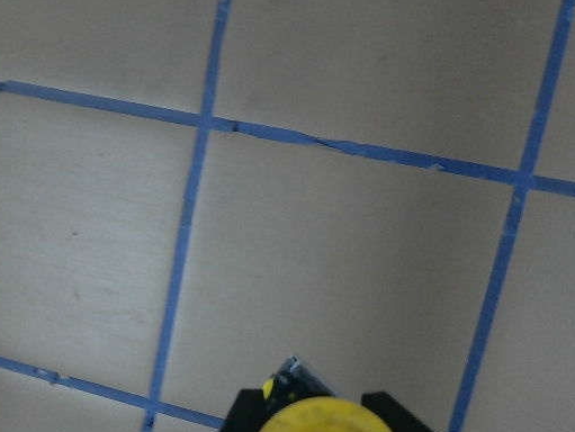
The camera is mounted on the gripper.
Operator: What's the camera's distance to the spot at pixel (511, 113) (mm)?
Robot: 372 millimetres
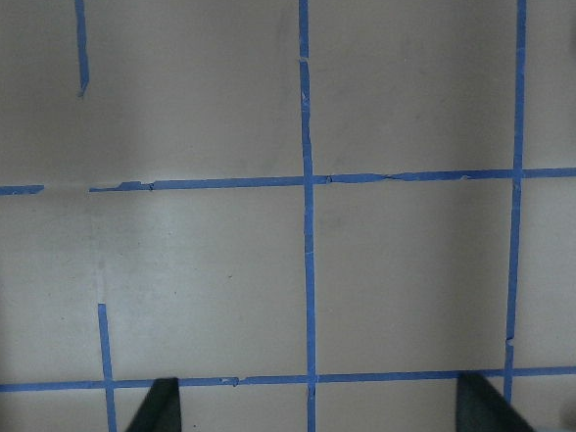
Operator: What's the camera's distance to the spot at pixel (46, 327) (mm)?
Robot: 539 millimetres
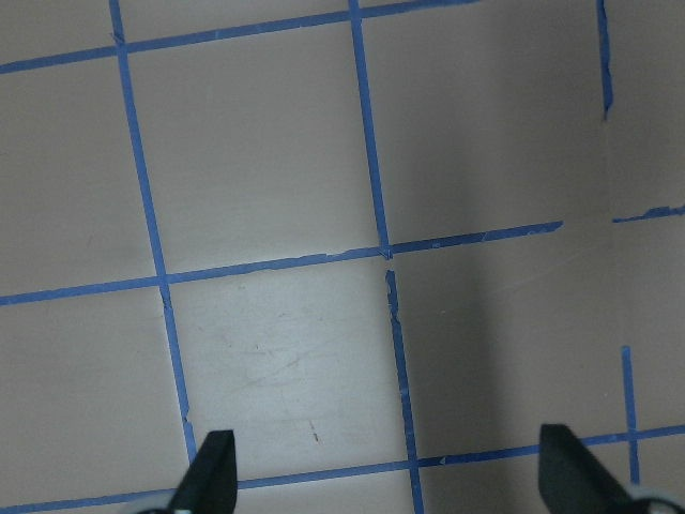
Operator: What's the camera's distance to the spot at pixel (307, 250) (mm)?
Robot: 525 millimetres
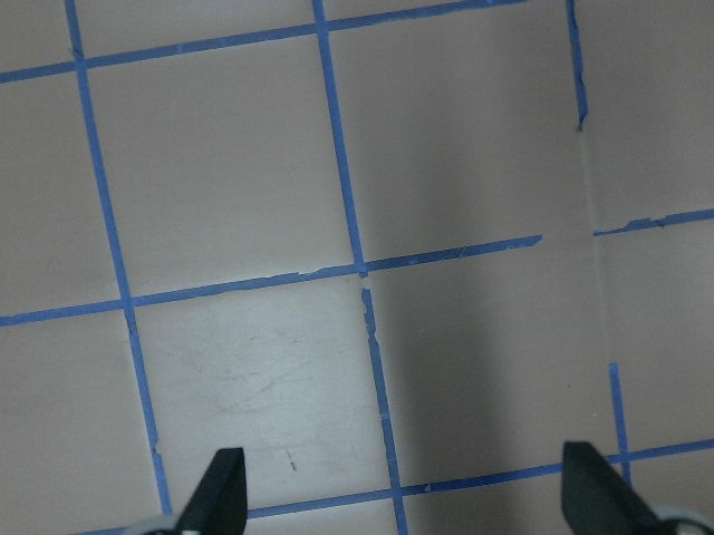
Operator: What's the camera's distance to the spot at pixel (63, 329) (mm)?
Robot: 526 millimetres
